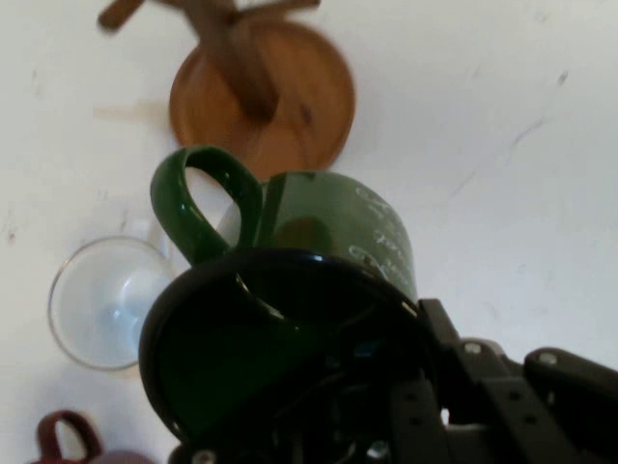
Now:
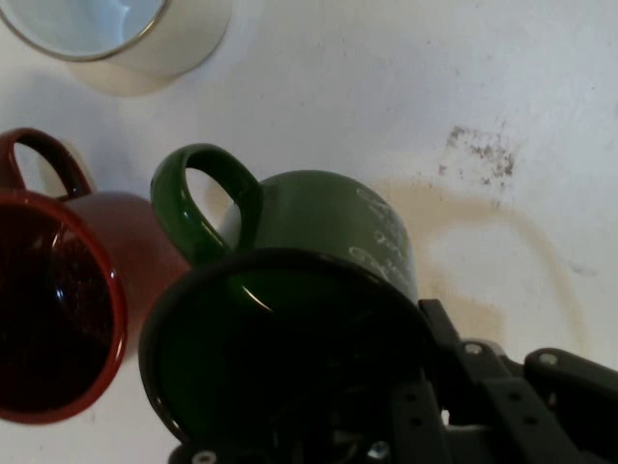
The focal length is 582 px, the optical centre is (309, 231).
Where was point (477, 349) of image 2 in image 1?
on the gripper
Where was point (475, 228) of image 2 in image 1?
out of view
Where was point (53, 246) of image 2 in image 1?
out of view
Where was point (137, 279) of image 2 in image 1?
out of view
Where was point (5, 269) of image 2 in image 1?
out of view
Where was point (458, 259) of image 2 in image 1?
out of view
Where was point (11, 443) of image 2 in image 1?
out of view
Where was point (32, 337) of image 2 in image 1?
out of view
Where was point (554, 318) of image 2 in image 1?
out of view
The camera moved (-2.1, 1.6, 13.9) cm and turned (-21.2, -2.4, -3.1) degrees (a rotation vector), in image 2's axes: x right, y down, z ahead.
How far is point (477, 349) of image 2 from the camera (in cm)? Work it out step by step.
In image 1: it moves with the camera, so can't triangulate
Depth by eye ~ 14.1 cm
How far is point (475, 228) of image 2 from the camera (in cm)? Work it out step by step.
In image 1: out of view, so can't triangulate
Depth by eye ~ 29.2 cm
